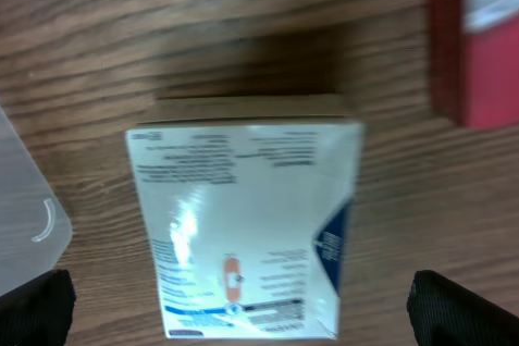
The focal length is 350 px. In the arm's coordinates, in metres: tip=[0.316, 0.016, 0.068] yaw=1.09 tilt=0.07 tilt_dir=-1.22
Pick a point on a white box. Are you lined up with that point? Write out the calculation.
White box: pixel (245, 178)
Going straight down, the gripper lands at: (242, 202)
Error right in the image ~ 0.001 m
Error up in the image ~ 0.009 m
Image right, in the arm's axes = (cos(yaw), sin(yaw)) = (cos(1.09), sin(1.09)) = (0.462, 0.887)
Image up, in the arm's axes = (-sin(yaw), cos(yaw)) = (-0.887, 0.462)
Move = error right * image right + error up * image up = 0.001 * (0.462, 0.887) + 0.009 * (-0.887, 0.462) = (-0.008, 0.005) m
Target = tip + move = (0.316, 0.016) + (-0.008, 0.005) = (0.308, 0.021) m
Distance to move = sqrt((-0.008)**2 + 0.005**2) = 0.009 m
Lined up (within 0.02 m)? 0.009 < 0.02, so yes
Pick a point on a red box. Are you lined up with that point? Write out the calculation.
Red box: pixel (508, 10)
Going straight down, the gripper lands at: (242, 202)
Error right in the image ~ 0.077 m
Error up in the image ~ 0.066 m
Image right, in the arm's axes = (cos(yaw), sin(yaw)) = (cos(1.09), sin(1.09)) = (0.462, 0.887)
Image up, in the arm's axes = (-sin(yaw), cos(yaw)) = (-0.887, 0.462)
Move = error right * image right + error up * image up = 0.077 * (0.462, 0.887) + 0.066 * (-0.887, 0.462) = (-0.023, 0.099) m
Target = tip + move = (0.316, 0.016) + (-0.023, 0.099) = (0.293, 0.115) m
Distance to move = sqrt((-0.023)**2 + 0.099**2) = 0.102 m
Lined up (within 0.02 m)? 0.102 >= 0.02, so no
